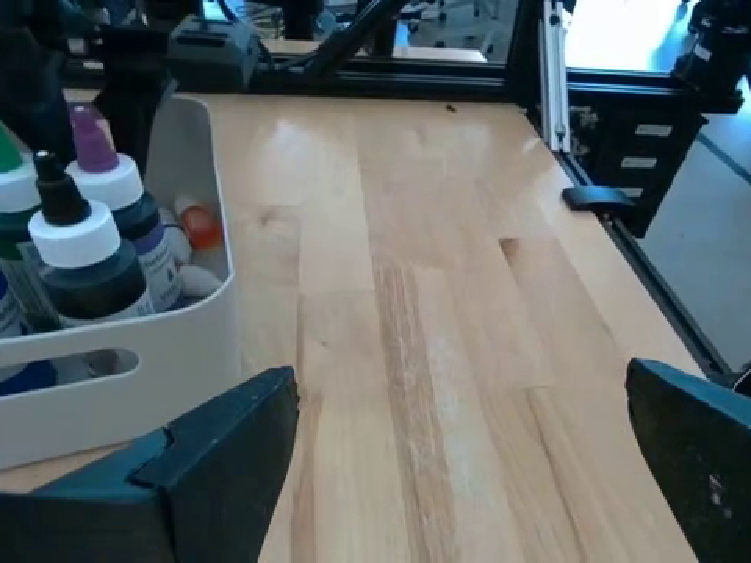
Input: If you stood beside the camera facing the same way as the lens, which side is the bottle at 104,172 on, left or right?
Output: left
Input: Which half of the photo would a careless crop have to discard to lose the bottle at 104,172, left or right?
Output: left
